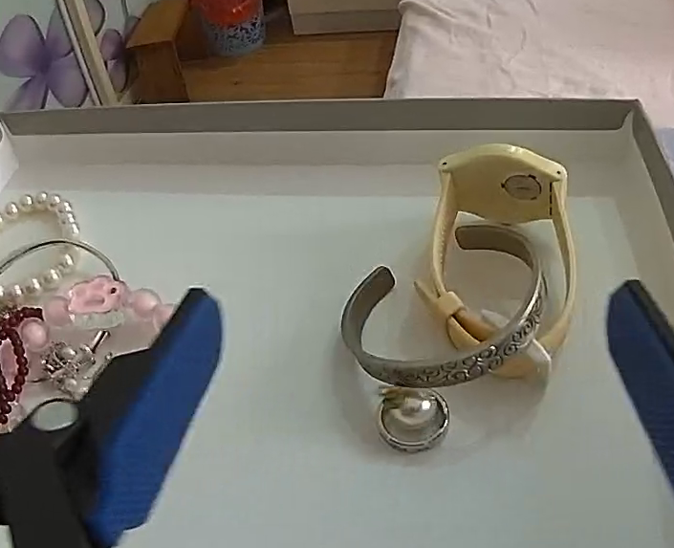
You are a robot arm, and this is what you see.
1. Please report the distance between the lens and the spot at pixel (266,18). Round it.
About 195 centimetres.
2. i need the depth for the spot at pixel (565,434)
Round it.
Depth: 17 centimetres.
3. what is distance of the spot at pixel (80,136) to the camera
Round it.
Its depth is about 28 centimetres.
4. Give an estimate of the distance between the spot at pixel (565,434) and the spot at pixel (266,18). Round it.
Estimated: 204 centimetres.
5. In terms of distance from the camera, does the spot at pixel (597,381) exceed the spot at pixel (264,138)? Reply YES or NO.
NO.
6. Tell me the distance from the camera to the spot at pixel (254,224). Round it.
About 25 centimetres from the camera.
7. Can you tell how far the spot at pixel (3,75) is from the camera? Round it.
Roughly 120 centimetres.
